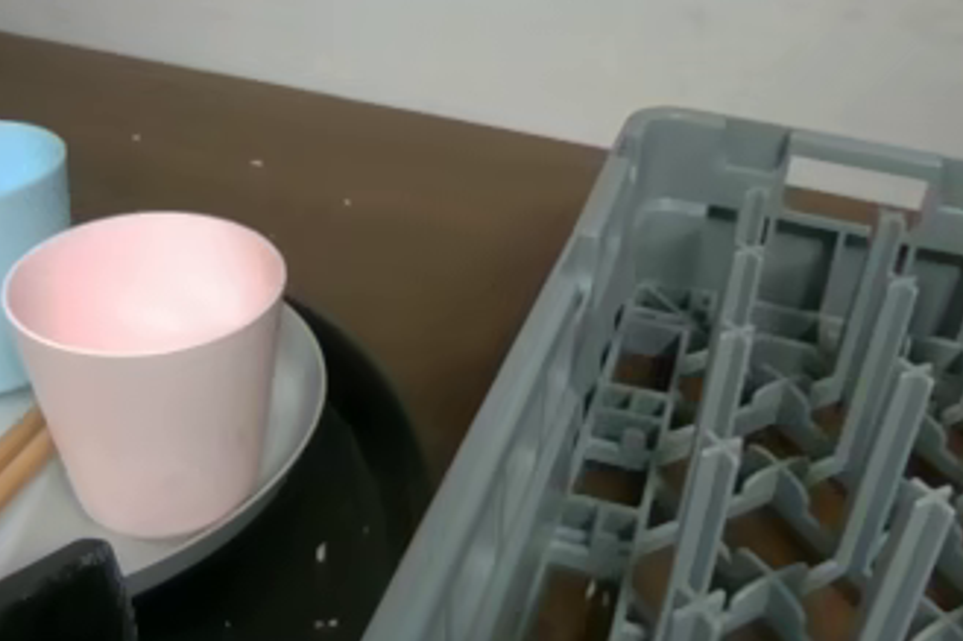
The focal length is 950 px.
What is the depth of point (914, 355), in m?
0.44
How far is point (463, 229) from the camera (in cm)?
52.1
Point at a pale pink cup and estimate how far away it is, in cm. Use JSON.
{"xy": [139, 297], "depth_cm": 31.4}
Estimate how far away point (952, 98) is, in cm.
57.2
